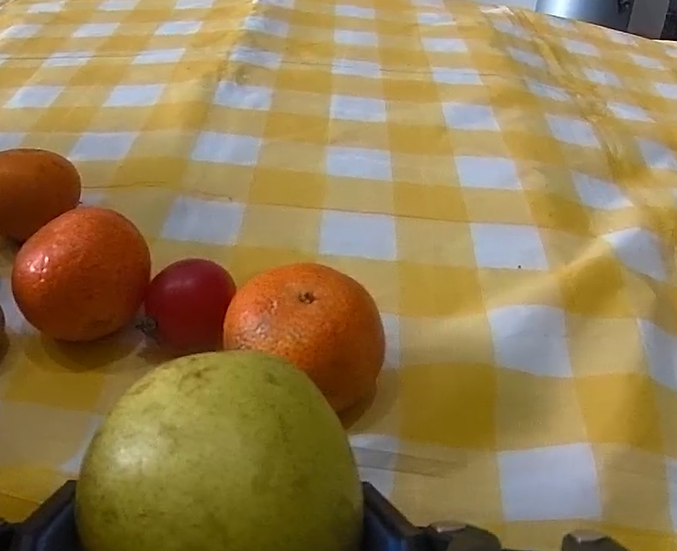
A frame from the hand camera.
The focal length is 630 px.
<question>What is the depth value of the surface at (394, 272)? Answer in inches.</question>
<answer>9.4 inches.</answer>
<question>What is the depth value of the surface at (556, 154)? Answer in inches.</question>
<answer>12.7 inches.</answer>
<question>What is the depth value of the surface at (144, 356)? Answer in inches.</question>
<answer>7.8 inches.</answer>
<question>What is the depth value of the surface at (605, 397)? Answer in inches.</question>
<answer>7.8 inches.</answer>
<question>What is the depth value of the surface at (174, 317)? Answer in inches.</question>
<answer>7.6 inches.</answer>
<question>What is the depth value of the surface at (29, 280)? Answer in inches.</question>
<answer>7.0 inches.</answer>
